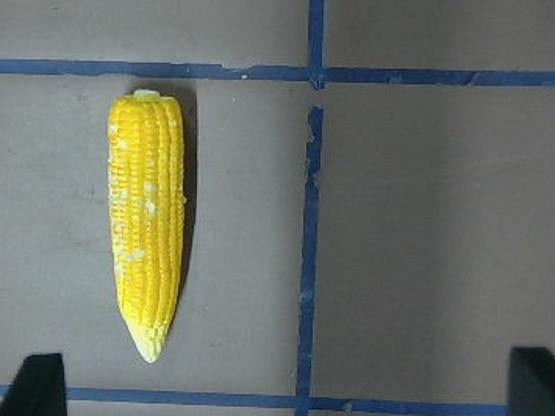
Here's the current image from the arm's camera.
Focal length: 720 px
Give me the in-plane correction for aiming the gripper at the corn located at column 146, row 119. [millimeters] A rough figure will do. left: 62 mm; up: 18 mm
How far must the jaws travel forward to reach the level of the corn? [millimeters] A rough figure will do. roughly 285 mm
